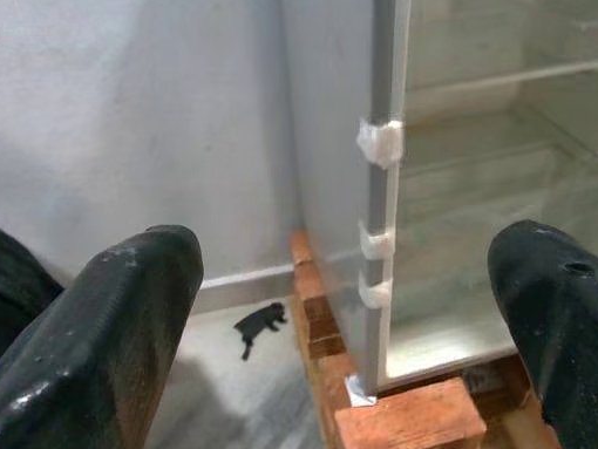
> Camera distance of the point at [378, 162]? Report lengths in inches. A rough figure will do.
Approximately 17in.
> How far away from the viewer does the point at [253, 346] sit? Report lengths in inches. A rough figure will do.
Approximately 40in.
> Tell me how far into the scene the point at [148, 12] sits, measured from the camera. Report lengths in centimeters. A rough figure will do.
Approximately 72cm.
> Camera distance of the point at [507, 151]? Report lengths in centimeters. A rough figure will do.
Approximately 78cm.
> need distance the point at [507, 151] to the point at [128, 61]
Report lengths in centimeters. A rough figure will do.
Approximately 62cm.
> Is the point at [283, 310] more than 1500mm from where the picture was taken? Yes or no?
No.
